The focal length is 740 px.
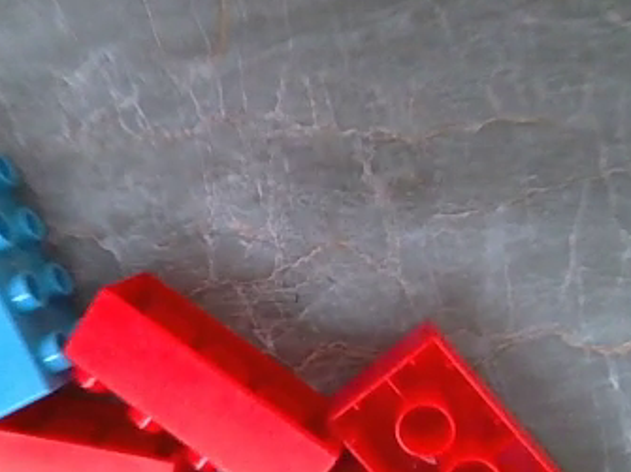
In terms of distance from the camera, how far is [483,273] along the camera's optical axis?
0.604ft

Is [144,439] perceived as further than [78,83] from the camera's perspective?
No

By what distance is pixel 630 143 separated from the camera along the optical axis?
180 millimetres

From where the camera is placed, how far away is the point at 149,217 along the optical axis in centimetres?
18.9

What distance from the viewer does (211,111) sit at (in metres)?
0.186

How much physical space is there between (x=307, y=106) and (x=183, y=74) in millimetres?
32

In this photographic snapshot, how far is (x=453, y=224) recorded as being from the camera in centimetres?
18.4

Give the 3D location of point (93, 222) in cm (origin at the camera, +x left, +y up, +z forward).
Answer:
(5.9, 0.4, 18.9)

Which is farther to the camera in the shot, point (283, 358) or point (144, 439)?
point (283, 358)

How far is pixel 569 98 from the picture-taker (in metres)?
0.180

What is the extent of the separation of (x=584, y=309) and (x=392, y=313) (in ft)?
0.147

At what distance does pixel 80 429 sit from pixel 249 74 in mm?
96

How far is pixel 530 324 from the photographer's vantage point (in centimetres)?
18.4

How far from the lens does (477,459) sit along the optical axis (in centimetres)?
16.5

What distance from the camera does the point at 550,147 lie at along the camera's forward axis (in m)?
0.181

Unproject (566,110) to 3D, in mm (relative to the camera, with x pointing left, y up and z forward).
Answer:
(-57, 29, 180)

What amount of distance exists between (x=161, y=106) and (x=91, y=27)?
0.027 metres

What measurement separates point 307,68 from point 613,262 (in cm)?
8.6

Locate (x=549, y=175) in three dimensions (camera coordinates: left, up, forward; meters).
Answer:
(-0.054, 0.014, 0.182)

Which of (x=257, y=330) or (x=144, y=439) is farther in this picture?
(x=257, y=330)
